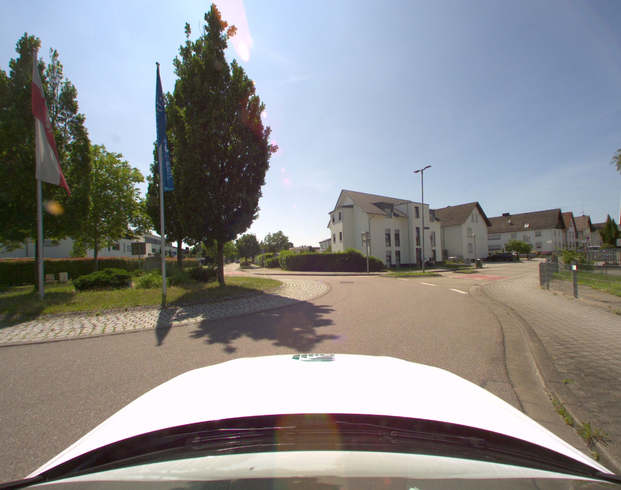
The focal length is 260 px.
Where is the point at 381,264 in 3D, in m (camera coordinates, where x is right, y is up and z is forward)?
(7.62, -2.10, 27.69)

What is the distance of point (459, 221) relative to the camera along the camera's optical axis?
45807 mm

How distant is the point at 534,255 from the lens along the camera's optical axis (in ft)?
172

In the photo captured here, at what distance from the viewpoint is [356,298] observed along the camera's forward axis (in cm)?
895

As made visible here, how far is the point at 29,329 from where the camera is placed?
17.7ft

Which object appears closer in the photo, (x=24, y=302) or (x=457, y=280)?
(x=24, y=302)

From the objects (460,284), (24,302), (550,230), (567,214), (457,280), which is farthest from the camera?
(567,214)

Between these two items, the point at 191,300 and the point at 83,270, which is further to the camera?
the point at 83,270

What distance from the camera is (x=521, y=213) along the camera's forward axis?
69569 mm

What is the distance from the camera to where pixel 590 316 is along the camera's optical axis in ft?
18.9

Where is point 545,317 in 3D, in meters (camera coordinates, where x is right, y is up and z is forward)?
(5.22, -1.60, 5.74)

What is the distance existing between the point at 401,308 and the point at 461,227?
150ft

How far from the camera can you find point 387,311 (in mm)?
6912

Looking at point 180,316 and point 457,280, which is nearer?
point 180,316

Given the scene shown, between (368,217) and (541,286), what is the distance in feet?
70.8

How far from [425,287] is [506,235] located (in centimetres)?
7303

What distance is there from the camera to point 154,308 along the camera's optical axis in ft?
24.0

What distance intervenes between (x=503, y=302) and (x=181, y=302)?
9616 mm

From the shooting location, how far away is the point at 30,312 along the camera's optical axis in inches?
265

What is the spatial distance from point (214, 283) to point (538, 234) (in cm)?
7910

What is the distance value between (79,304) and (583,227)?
116 m

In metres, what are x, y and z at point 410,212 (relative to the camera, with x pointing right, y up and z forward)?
(13.35, 4.23, 34.95)

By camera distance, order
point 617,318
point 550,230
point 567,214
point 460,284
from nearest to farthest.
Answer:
1. point 617,318
2. point 460,284
3. point 550,230
4. point 567,214
